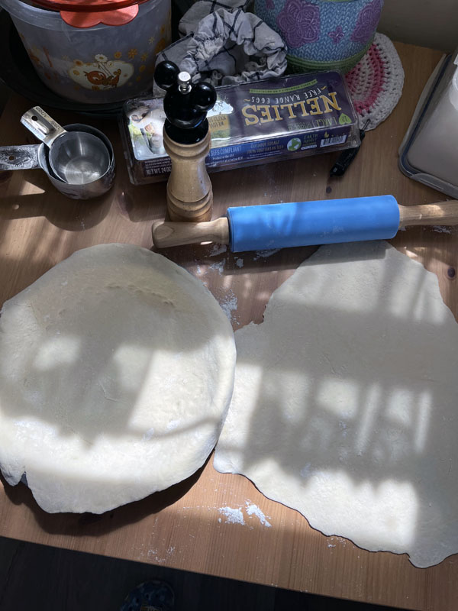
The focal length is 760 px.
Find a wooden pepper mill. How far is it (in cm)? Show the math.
Pixel: (186, 142)
Edges: (175, 64), (192, 221)
Span in pixels = √((192 - 175)² + (221 - 64)²) = 158 px
True span ≈ 17.8 cm
Depth = focal length · true span / span in pixels = 760 · 17.8 / 158 = 85.6 cm
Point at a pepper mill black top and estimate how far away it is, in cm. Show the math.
Pixel: (184, 104)
Edges: (170, 62), (197, 141)
Span in pixels = √((197 - 170)² + (141 - 62)²) = 83 px
True span ≈ 9.0 cm
Depth = focal length · true span / span in pixels = 760 · 9.0 / 83 = 82.4 cm
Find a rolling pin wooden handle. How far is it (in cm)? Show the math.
Pixel: (189, 233)
Edges: (153, 235), (228, 230)
Span in pixels = √((228 - 153)² + (235 - 230)²) = 75 px
True span ≈ 9.6 cm
Depth = focal length · true span / span in pixels = 760 · 9.6 / 75 = 97.3 cm
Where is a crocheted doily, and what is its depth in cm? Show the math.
Pixel: (376, 82)
Edges: (366, 130), (384, 34)
Span in pixels = √((384 - 366)² + (130 - 34)²) = 98 px
True span ≈ 13.7 cm
Depth = focal length · true span / span in pixels = 760 · 13.7 / 98 = 106.2 cm
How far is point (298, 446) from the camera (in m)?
0.92
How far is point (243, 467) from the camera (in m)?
0.91
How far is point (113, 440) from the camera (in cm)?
89.9
